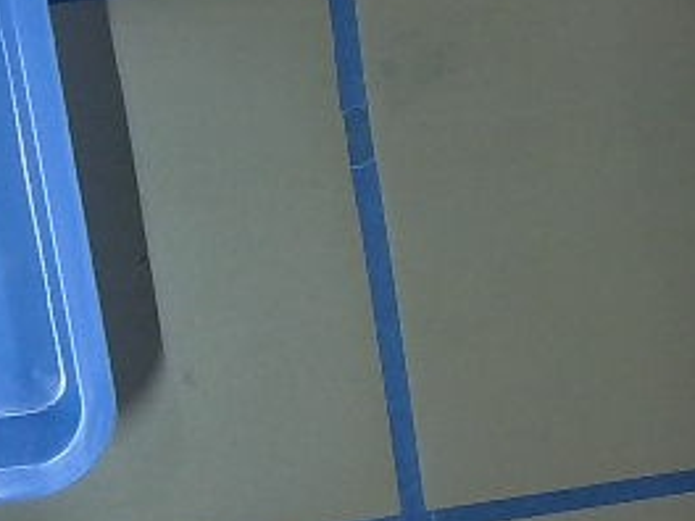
1. Give me the range from the camera to pixel (411, 11). (in cm) Number only.
46.8
2. Check whether the distance from the camera to pixel (125, 451) is below 34cm. True or false?
false
3. Estimate the distance from the camera to pixel (214, 285). (in cm) Number only.
49.9
4. I'd like the distance from the camera to pixel (25, 480). (in cm) Number only.
48.6
5. Tell me how far into the scene pixel (56, 9) sits, measured from the camera. (in cm) Number only.
46.9
6. How far does the camera sit from pixel (190, 193)? (in cm) Number only.
48.9
